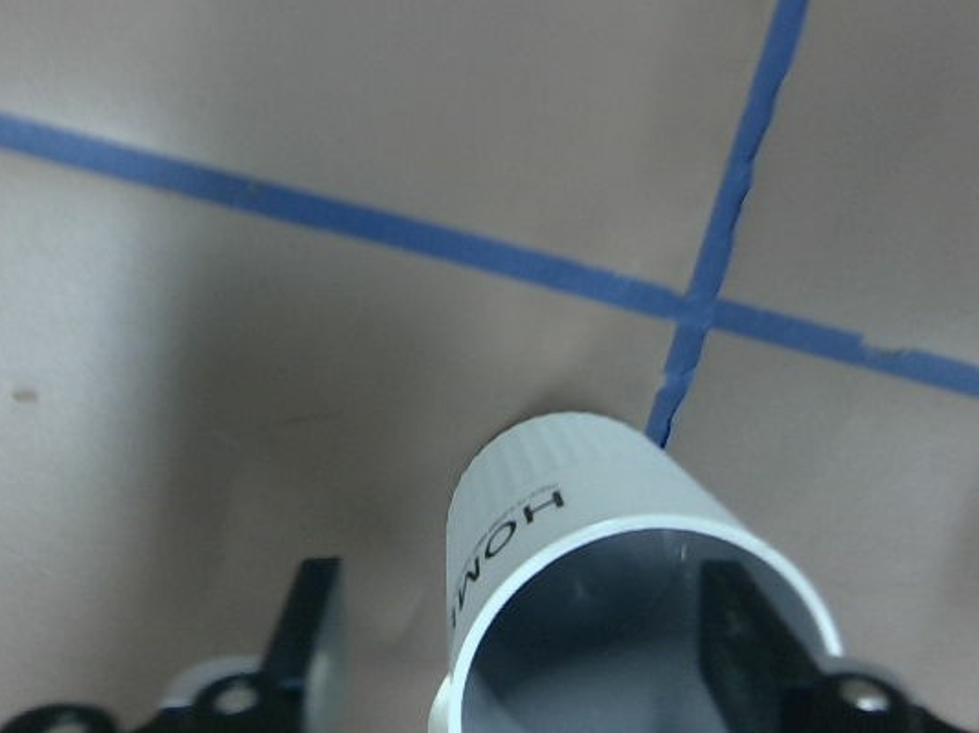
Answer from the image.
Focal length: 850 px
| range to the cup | 17.3 cm |
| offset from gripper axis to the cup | right 1.4 cm, then up 0.7 cm |
